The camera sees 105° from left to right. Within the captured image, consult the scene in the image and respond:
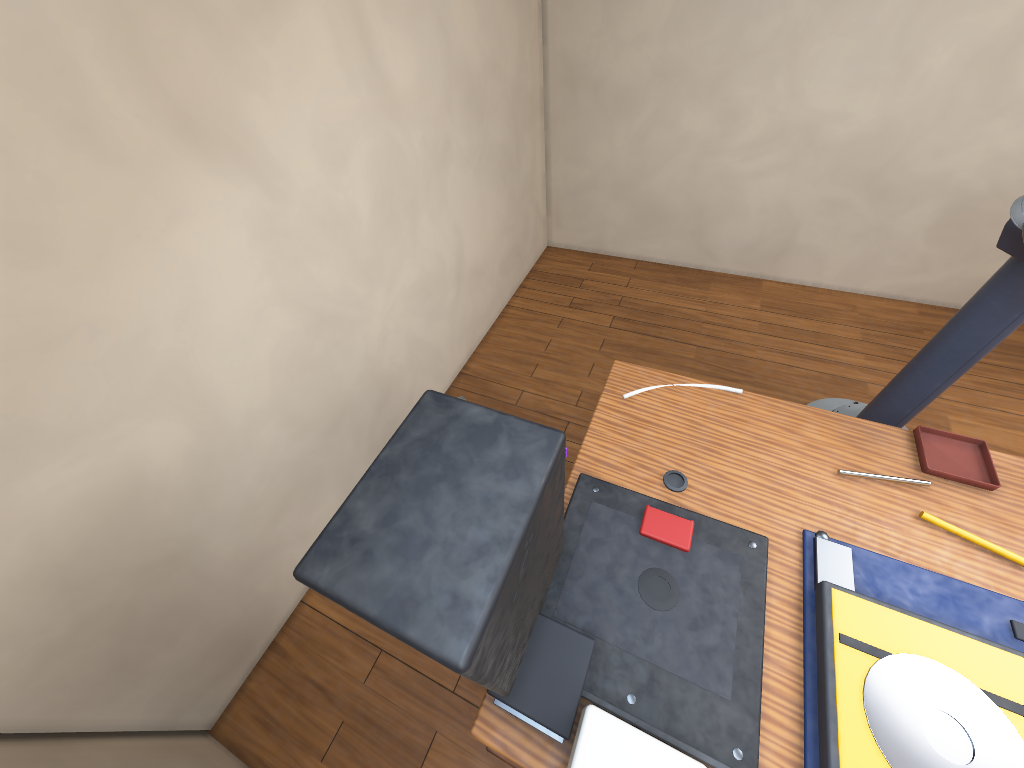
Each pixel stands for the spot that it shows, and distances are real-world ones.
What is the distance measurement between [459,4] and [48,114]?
1581 mm

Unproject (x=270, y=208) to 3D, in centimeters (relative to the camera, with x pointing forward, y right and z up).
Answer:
(117.2, -71.6, 52.0)

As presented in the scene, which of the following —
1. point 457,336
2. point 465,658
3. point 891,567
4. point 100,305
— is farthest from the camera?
point 457,336

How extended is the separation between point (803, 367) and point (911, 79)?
4.788 feet

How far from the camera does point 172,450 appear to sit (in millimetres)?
1099

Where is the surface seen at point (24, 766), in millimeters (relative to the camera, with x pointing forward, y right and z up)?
(884, -1089, -854)

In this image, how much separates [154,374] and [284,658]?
1279 mm

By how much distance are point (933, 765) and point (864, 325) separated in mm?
2544

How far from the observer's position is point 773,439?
4.095ft

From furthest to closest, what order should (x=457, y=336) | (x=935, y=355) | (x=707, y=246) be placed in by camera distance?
1. (x=707, y=246)
2. (x=457, y=336)
3. (x=935, y=355)

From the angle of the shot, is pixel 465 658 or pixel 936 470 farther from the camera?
pixel 936 470

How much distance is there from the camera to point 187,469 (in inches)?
45.28

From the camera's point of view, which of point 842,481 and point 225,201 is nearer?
point 225,201

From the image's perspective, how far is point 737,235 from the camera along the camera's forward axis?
9.036 ft

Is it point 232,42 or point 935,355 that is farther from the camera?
point 935,355

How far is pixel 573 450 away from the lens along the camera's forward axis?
210.6 cm

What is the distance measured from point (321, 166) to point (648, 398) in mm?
1342

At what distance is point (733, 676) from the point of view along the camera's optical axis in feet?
2.837

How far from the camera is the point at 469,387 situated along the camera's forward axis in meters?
2.462

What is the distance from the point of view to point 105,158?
0.830m

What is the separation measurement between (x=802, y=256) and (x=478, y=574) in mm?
3157

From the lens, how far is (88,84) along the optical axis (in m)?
0.782

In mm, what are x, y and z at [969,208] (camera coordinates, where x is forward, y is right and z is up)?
(2168, 2507, 962)
